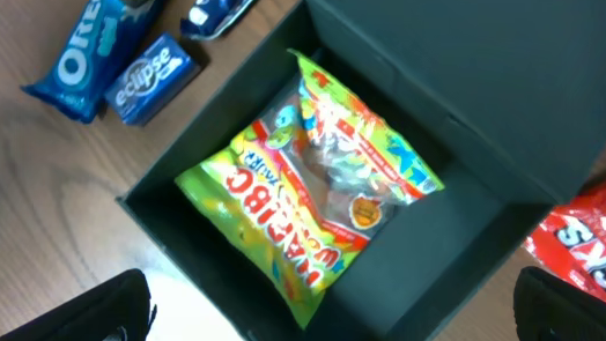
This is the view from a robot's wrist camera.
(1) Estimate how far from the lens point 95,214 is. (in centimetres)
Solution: About 34.3 centimetres from the camera.
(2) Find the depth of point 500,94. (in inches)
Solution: The depth is 8.4 inches.
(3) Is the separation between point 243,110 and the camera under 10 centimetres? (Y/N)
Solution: N
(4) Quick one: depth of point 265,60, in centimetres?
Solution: Estimated at 25.5 centimetres.
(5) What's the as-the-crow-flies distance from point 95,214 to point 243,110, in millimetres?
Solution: Just about 172 millimetres.
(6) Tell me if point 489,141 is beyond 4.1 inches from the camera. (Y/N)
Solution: Y
